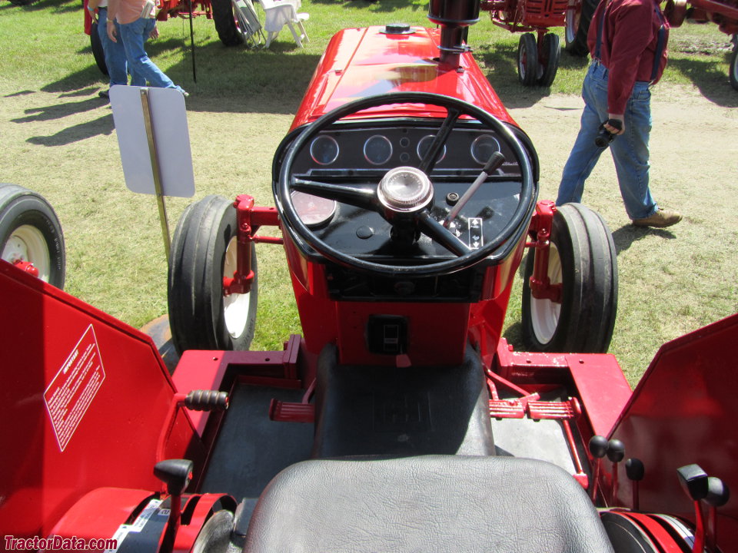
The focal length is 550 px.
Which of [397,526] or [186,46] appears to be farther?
[186,46]

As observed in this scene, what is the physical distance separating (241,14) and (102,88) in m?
2.53

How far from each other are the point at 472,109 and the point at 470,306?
0.68 m

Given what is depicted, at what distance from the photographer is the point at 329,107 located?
2113 millimetres

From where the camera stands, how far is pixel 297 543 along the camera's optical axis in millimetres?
1080

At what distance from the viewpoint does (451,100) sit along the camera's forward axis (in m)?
1.68

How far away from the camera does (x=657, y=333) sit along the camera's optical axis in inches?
119

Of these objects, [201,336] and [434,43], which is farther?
[434,43]

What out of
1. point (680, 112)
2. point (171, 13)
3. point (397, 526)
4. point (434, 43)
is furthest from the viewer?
point (171, 13)

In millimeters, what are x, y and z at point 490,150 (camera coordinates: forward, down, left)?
(1922, -440, -421)

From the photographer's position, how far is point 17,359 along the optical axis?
1.07m

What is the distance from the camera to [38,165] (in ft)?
16.8

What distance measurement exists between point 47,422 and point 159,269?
2.58 meters

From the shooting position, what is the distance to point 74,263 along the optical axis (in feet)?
12.0

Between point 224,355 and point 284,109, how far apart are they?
4793 mm

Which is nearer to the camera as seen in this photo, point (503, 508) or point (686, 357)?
point (503, 508)

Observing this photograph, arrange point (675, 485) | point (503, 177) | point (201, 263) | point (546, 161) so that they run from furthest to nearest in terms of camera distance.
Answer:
point (546, 161)
point (201, 263)
point (503, 177)
point (675, 485)

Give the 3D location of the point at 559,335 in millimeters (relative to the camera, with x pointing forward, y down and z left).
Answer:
(2537, 270, -874)

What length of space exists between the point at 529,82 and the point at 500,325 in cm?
576

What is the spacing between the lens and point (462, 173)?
187 centimetres

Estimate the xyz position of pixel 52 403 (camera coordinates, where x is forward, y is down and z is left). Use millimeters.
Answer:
(1151, 265, 659)

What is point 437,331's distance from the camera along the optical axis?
74.4 inches

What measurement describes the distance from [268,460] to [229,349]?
2.16 ft
